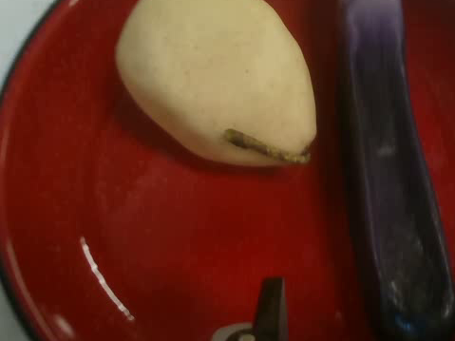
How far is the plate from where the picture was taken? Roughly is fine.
Approximately 250 millimeters.
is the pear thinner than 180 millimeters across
Yep.
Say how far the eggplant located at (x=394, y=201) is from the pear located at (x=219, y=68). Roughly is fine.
About 95 millimeters apart.
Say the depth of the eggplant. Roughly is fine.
Roughly 257 millimeters from the viewpoint.
